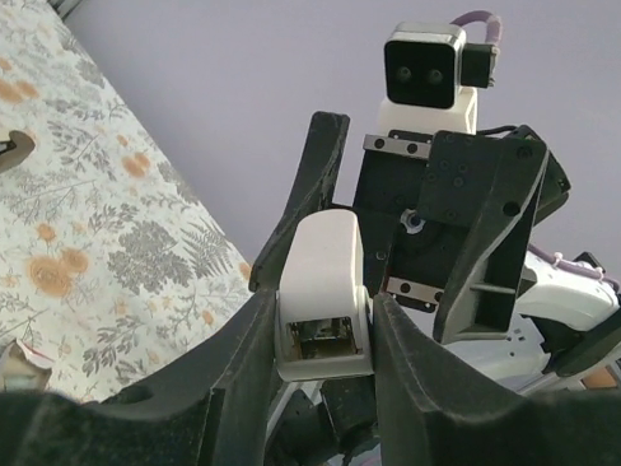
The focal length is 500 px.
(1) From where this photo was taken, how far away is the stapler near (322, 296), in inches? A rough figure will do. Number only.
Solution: 5
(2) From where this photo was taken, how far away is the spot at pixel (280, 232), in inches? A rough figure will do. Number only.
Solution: 9
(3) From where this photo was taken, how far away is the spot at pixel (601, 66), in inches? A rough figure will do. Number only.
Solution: 28
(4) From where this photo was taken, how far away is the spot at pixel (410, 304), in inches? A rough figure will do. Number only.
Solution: 11
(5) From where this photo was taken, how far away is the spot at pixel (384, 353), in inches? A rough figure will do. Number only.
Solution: 4
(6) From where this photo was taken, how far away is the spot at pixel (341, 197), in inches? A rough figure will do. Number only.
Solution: 34
